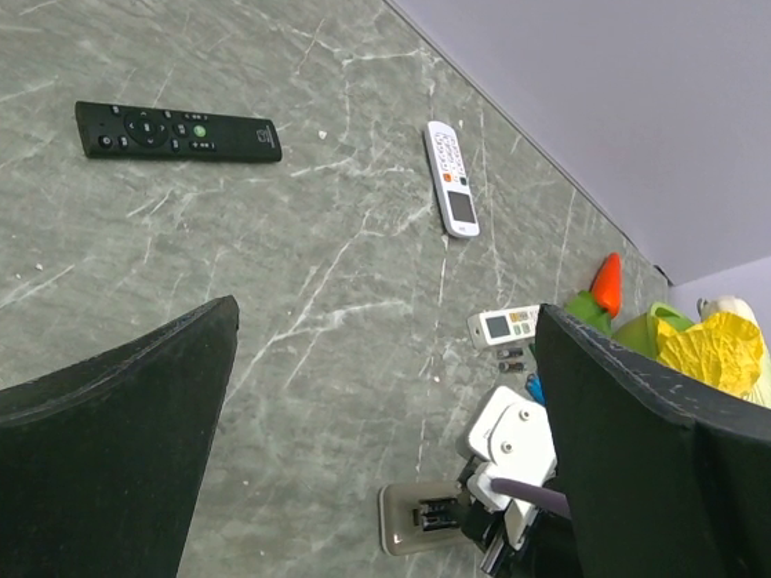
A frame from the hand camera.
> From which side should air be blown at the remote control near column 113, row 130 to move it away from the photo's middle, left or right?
right
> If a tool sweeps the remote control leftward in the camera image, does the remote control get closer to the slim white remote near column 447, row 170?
no
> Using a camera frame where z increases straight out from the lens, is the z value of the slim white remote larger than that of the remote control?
yes
